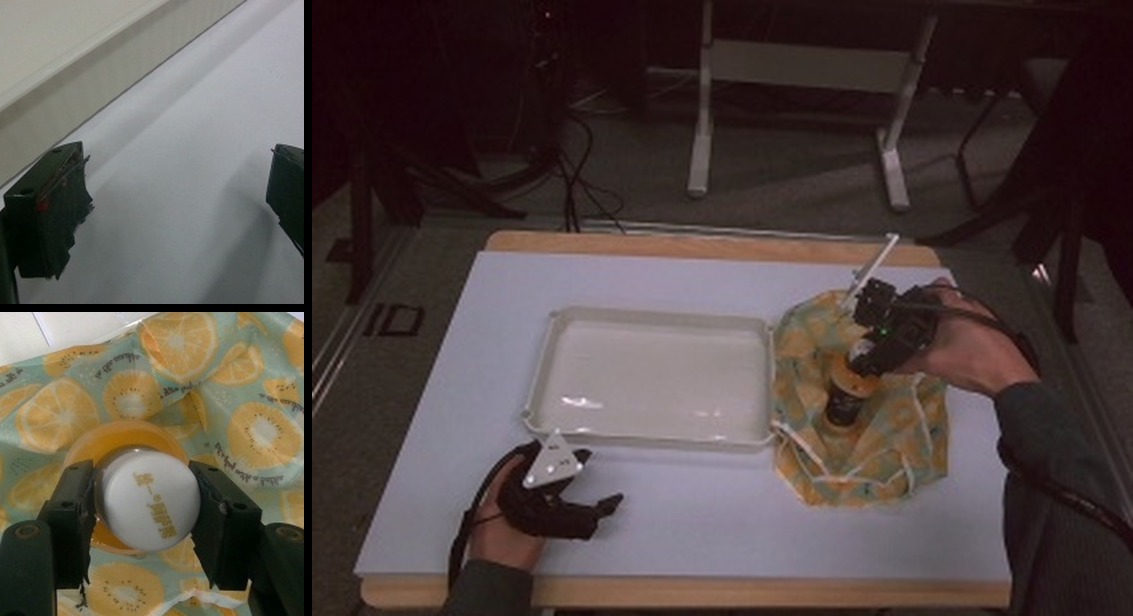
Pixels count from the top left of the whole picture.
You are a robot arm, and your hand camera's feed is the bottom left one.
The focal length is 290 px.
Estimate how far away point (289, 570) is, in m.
0.058
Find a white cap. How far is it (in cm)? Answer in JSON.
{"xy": [149, 499], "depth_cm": 8.9}
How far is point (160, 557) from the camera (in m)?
0.175
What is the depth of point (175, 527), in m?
0.090
